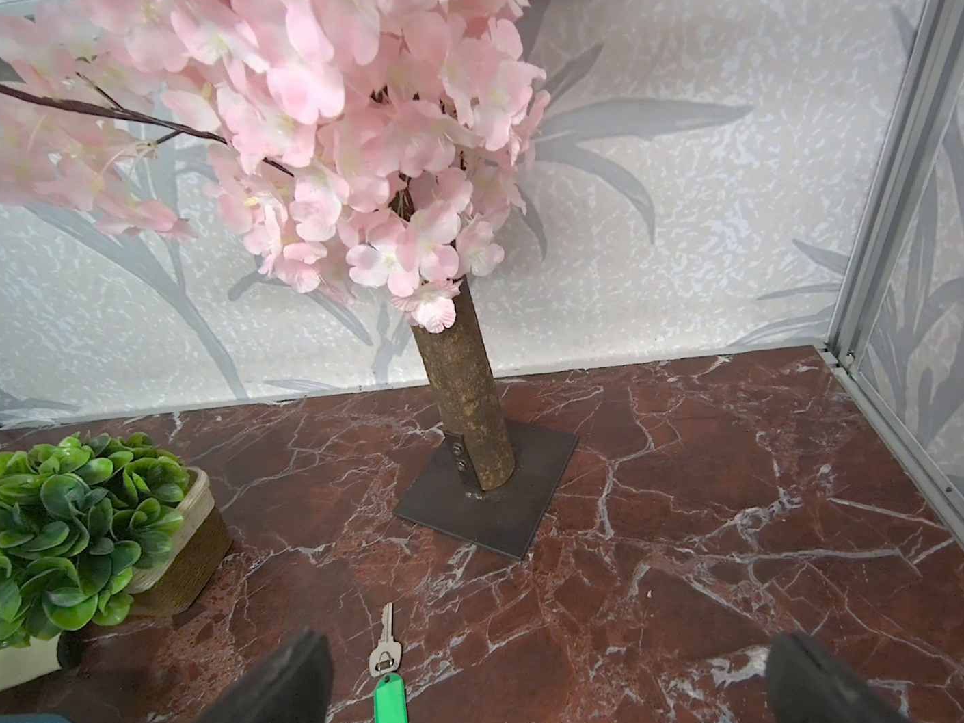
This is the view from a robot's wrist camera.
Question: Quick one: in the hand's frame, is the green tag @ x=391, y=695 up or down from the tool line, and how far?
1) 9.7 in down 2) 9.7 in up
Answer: 1

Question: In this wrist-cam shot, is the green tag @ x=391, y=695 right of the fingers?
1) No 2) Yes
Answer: 1

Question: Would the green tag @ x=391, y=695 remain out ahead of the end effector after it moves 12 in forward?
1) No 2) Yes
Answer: 1

